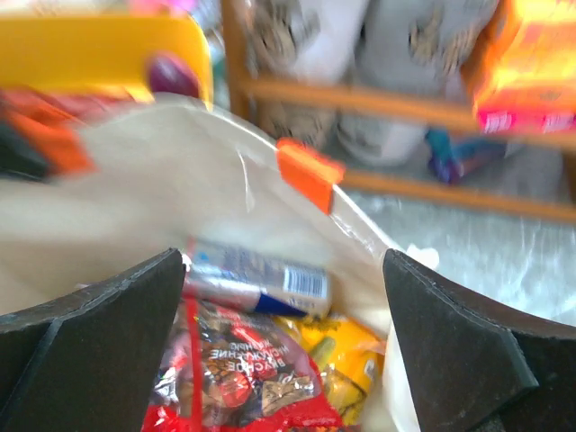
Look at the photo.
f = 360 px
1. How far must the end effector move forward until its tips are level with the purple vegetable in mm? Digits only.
332
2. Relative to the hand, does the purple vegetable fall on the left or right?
left
